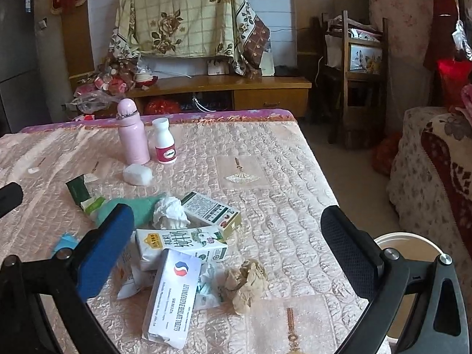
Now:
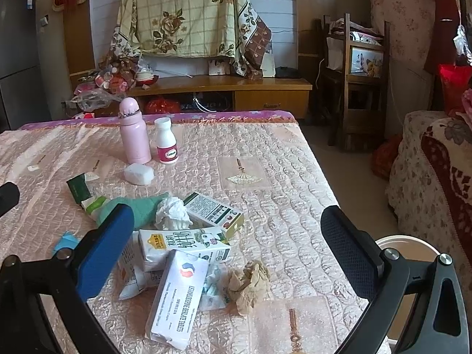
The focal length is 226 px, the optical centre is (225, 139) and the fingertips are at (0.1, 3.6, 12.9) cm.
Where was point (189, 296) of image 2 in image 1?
[184, 295]
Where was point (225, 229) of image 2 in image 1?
[223, 228]
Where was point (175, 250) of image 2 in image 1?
[168, 249]
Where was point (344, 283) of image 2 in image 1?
[342, 281]
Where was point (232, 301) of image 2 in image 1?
[229, 300]
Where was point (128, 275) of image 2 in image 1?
[126, 274]
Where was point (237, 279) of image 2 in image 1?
[233, 278]
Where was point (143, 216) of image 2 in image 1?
[142, 216]
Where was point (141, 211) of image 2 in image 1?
[139, 211]
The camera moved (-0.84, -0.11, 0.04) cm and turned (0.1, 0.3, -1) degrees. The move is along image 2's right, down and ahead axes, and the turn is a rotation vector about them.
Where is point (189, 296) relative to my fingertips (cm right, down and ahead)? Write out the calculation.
Same point in image 1: (184, 295)
Lens distortion: too large to triangulate
Depth by eye ≈ 20.2 cm
Right of the camera ≈ -4.0 cm
Down from the camera ≈ 17.3 cm
Offset = (right, down, depth) - fingertips = (-4.0, 17.3, 20.2) - (0.1, 3.6, 12.9) = (-4.1, 13.7, 7.3) cm
Between the fingers? no
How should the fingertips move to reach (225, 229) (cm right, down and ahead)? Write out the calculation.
Same point in image 1: (223, 228)
Lens distortion: small
Corrected for the turn = (223, 228) rotated by (-0.1, -0.3, 1) degrees = (220, 228)
Shift in x = 220 - 225 = -5 px, too small to triangulate
Depth by eye ≈ 32.0 cm
Right of the camera ≈ 0.1 cm
Down from the camera ≈ 13.6 cm
Offset = (right, down, depth) - fingertips = (0.1, 13.6, 32.0) - (0.1, 3.6, 12.9) = (0.0, 10.0, 19.1) cm
Between the fingers? no
